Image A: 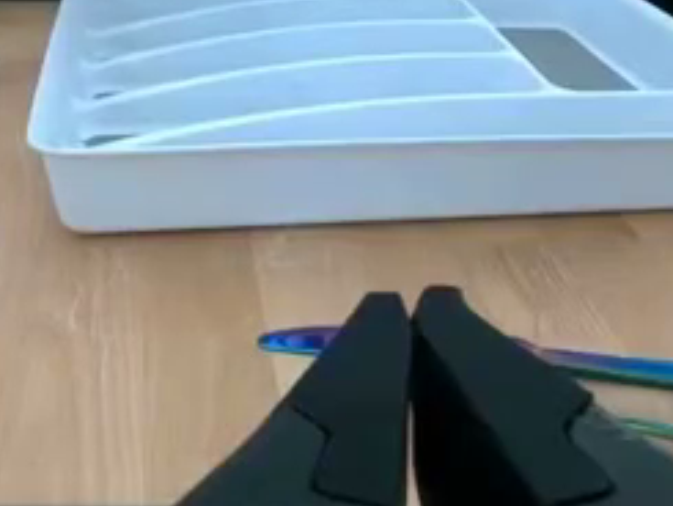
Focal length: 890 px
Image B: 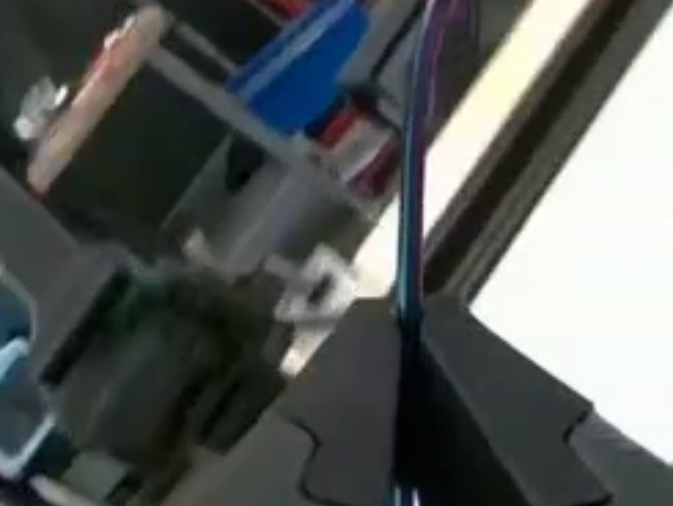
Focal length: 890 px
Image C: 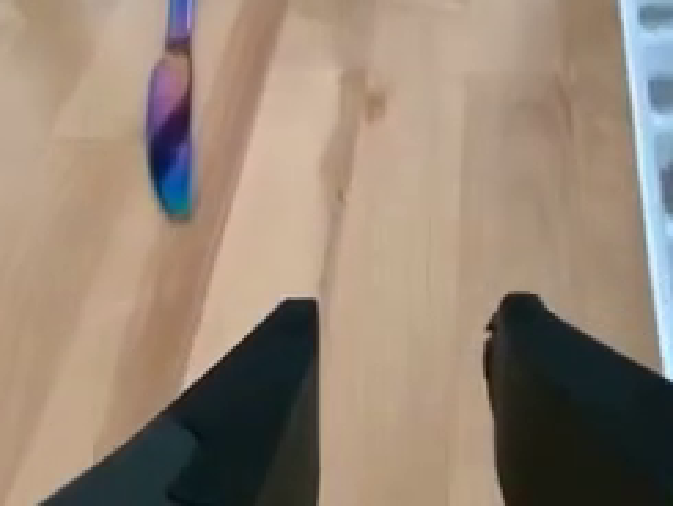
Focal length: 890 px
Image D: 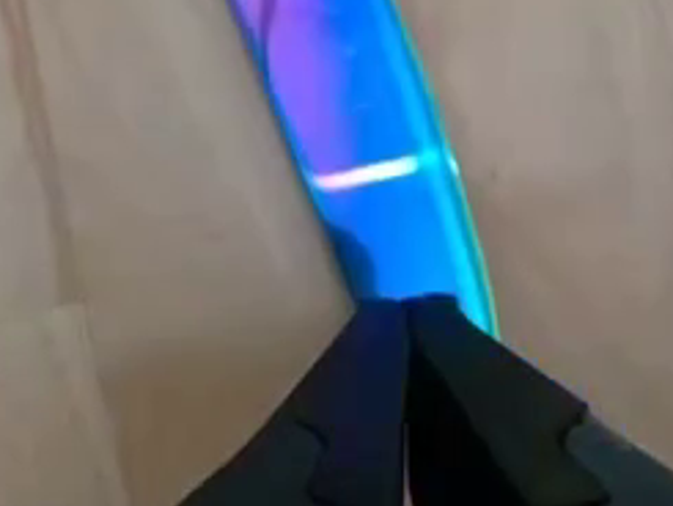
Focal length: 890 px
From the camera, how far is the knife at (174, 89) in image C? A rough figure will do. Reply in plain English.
About 42 cm.
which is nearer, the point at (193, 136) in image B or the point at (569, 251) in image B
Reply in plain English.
It looks like the point at (569, 251) in image B is nearer.
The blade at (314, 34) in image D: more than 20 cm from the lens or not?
No
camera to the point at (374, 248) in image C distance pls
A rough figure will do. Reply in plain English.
35 cm.
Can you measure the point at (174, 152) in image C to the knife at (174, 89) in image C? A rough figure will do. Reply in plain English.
Estimated: 4 cm.
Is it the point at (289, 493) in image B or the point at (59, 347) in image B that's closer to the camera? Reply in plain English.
Going with the point at (289, 493) in image B.
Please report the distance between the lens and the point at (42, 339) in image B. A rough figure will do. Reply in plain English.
Estimated at 39 cm.
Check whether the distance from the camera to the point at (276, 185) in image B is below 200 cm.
No
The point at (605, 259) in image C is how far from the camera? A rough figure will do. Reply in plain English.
Roughly 34 cm.
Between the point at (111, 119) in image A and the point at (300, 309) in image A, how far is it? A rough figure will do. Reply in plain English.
Approximately 19 cm.
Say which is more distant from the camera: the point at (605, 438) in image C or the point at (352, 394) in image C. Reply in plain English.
The point at (352, 394) in image C is more distant.
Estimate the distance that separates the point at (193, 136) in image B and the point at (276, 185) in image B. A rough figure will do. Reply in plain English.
Close to 70 cm.
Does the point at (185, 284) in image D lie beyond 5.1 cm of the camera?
Yes
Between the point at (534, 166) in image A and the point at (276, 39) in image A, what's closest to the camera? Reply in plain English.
The point at (534, 166) in image A is closer.
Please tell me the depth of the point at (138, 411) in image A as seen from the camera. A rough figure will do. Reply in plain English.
I'd say 31 cm.
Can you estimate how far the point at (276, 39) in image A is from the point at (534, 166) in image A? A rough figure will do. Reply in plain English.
Roughly 20 cm.
